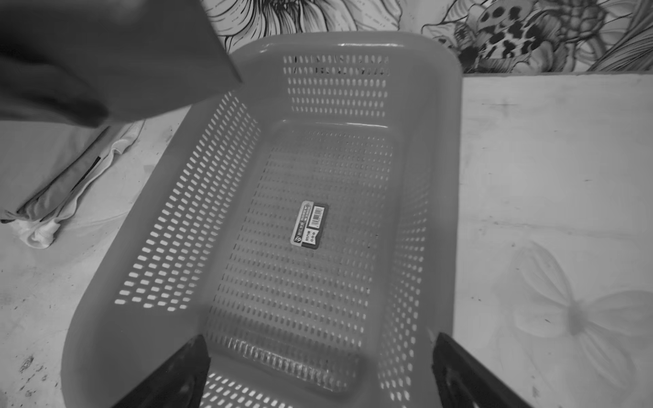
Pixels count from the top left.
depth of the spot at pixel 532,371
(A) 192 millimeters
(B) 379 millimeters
A
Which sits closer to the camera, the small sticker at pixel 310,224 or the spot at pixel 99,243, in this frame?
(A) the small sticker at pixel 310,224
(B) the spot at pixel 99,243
A
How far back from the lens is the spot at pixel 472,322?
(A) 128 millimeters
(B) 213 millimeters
B
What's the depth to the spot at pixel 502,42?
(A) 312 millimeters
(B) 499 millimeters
A
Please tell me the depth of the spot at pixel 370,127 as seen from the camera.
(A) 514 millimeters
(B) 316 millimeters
B
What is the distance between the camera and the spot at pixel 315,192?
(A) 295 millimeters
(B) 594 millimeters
A
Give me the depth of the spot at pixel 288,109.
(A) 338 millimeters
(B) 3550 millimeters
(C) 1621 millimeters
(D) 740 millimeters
A
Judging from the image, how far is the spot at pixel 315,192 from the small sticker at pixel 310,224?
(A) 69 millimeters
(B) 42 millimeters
B
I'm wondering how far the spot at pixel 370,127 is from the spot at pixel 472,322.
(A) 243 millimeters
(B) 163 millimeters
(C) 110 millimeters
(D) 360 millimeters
A
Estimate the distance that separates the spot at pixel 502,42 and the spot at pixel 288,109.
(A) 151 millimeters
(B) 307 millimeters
B
